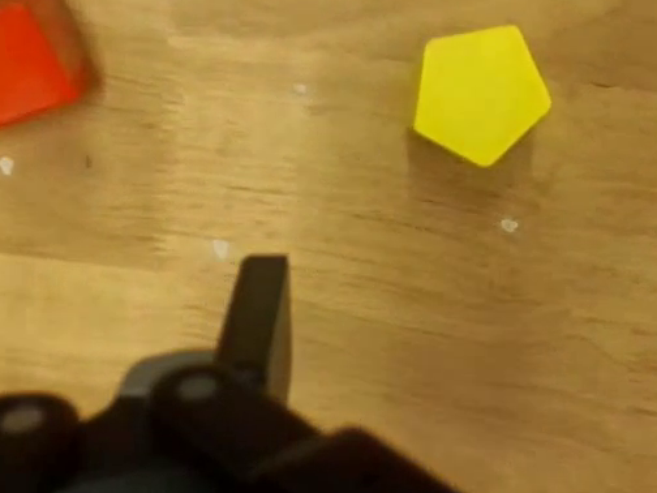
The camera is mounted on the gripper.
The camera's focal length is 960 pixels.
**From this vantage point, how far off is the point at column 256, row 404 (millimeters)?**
112

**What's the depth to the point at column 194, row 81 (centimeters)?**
30.1

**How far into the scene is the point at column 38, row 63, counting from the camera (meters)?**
0.272

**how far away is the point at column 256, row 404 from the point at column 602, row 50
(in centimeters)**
22.0

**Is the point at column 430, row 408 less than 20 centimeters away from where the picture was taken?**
No.

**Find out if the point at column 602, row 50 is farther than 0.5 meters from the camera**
No.

